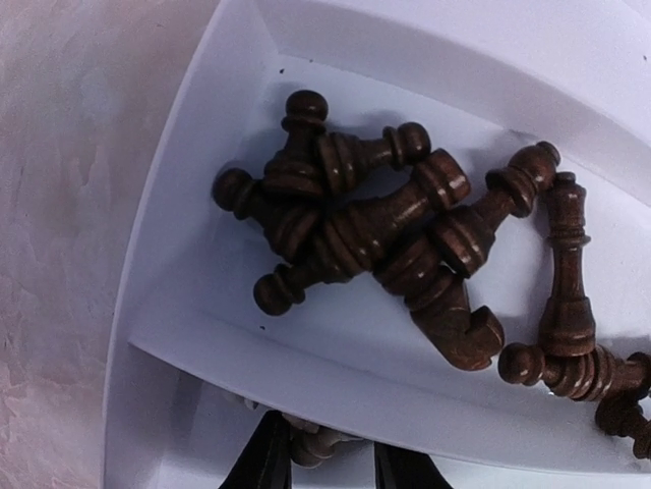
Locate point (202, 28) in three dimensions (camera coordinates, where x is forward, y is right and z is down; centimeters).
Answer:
(9.6, -4.0, -6.9)

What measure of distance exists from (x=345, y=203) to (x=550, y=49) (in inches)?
3.29

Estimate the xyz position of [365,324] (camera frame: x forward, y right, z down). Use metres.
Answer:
(0.094, 0.010, 0.021)

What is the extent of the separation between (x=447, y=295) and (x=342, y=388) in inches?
1.31

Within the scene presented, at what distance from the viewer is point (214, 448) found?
0.100 meters

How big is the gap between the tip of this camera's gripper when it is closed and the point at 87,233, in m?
0.098

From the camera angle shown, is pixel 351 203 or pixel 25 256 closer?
pixel 351 203

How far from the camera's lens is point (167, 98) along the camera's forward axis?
9.8cm

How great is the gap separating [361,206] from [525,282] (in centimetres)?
5.2

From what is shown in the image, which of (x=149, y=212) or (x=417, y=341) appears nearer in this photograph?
(x=149, y=212)

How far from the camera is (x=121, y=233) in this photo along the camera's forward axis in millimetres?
100

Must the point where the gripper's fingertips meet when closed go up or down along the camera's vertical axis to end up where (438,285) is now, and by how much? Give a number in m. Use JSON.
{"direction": "up", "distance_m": 0.041}

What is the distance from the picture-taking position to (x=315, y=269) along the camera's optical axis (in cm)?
8.3

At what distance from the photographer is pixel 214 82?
0.225ft

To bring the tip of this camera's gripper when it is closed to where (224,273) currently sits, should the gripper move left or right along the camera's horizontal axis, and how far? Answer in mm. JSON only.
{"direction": "left", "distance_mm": 29}

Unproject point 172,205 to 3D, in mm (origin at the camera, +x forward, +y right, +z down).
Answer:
(72, -33, -8)

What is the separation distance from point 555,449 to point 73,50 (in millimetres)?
208

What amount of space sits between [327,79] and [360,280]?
5.5 centimetres

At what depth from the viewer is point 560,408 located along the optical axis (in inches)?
3.54

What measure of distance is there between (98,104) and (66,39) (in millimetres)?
42

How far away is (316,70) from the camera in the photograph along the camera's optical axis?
0.302 feet

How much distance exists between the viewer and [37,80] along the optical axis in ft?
0.333

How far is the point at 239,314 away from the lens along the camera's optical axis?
0.316 ft

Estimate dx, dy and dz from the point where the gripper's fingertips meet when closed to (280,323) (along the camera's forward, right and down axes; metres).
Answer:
(0.002, -0.014, -0.029)
